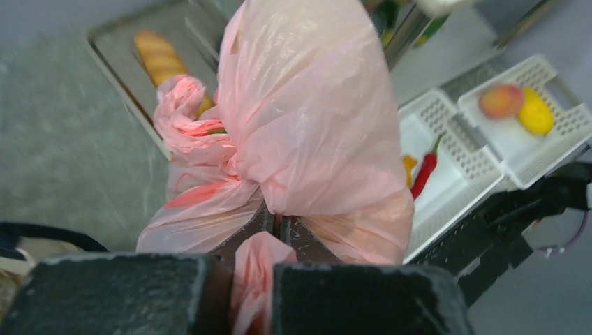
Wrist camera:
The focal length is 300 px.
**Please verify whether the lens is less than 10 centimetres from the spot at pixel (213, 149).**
No.

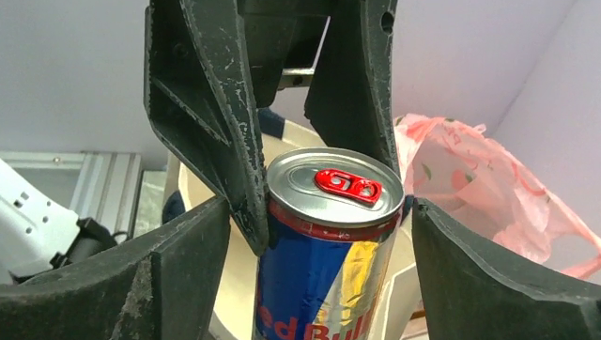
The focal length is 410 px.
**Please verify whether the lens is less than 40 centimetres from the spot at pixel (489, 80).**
No.

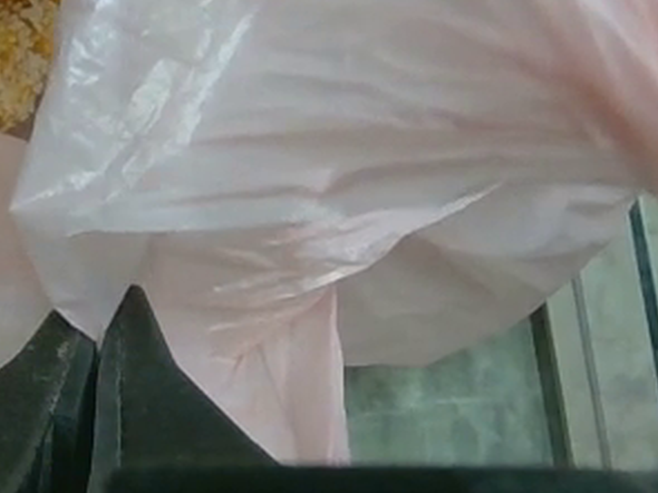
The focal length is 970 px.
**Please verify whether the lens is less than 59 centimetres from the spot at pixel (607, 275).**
Yes.

